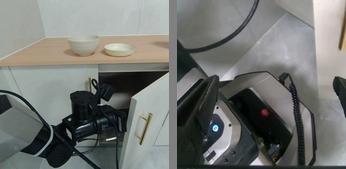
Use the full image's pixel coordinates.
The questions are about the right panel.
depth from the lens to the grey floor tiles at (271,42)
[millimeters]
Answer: Its depth is about 917 millimeters.
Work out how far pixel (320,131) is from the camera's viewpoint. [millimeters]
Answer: I'd estimate 686 millimeters.
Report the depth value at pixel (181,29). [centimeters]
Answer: Estimated at 67.2 centimeters.
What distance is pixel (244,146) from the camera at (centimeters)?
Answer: I'd say 43.3 centimeters.
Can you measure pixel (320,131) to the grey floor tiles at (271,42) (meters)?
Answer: My estimate is 0.556 meters.
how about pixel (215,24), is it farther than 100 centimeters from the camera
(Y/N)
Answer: N
